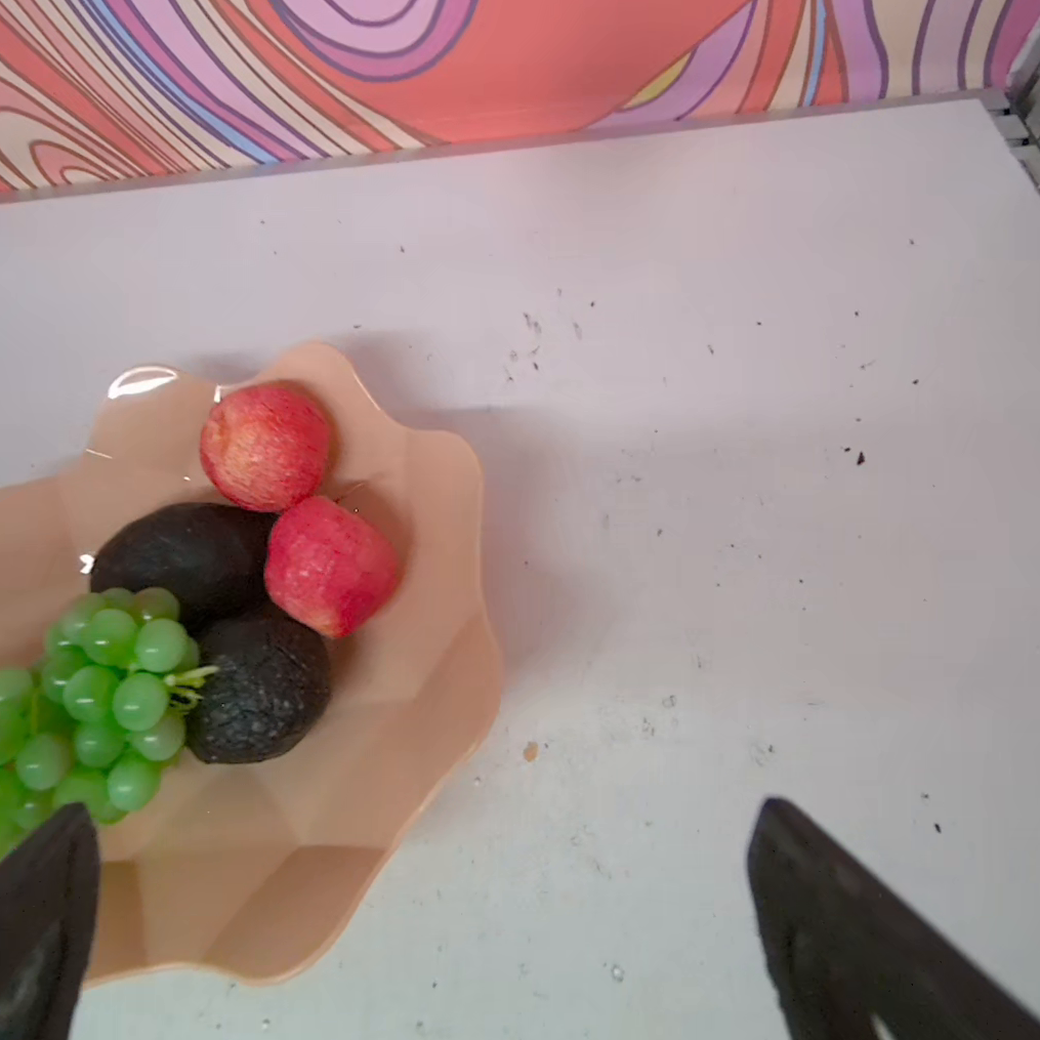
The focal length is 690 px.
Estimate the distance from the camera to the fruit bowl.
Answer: roughly 26.2 centimetres
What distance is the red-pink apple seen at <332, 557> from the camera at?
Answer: roughly 28.5 centimetres
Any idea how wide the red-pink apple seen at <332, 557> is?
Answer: roughly 5.5 centimetres
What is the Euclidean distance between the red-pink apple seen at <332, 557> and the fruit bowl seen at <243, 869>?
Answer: roughly 11.4 centimetres
